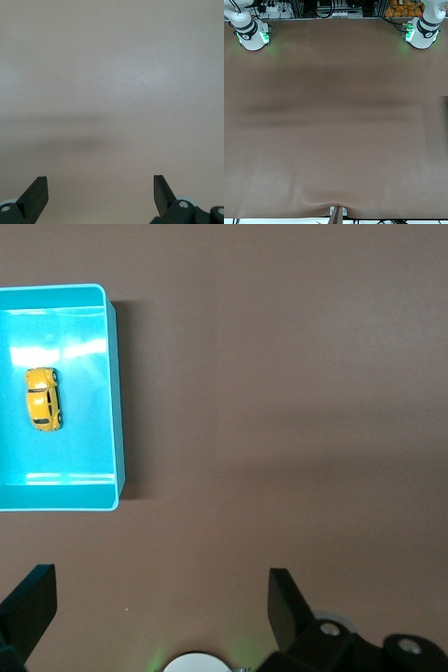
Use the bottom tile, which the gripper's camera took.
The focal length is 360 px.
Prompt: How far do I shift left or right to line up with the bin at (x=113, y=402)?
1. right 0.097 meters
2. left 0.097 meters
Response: 2

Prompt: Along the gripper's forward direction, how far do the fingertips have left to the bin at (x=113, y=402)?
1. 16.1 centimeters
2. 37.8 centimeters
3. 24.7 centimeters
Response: 2

